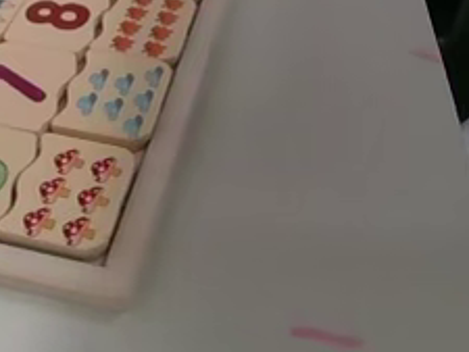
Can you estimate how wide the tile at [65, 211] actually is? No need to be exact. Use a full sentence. To grasp the tile at [65, 211], the gripper must open about 28 millimeters.
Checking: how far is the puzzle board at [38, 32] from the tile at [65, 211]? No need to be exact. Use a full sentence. In the real scene, the puzzle board at [38, 32] and the tile at [65, 211] are separated by 75 millimeters, point to point.
